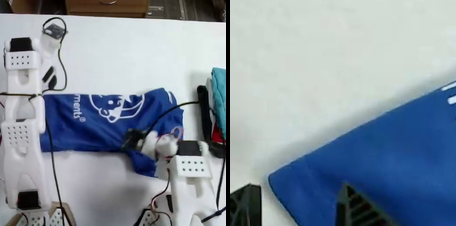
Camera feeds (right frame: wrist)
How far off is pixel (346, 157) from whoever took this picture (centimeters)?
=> 16.8 cm.
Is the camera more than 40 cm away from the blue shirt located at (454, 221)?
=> No
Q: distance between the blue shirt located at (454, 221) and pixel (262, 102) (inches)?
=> Roughly 3.7 in.
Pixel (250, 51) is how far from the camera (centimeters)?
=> 15.7 cm or so.
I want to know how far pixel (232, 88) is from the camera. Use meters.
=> Its depth is about 0.159 m.
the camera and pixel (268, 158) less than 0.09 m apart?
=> No
